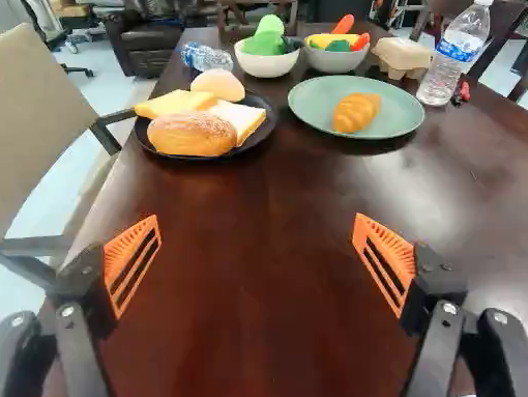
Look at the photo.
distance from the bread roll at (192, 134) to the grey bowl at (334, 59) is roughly 432 millimeters
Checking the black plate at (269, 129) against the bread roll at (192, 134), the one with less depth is the bread roll.
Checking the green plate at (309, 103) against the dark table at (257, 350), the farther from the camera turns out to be the green plate.
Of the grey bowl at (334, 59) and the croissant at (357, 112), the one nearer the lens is the croissant.
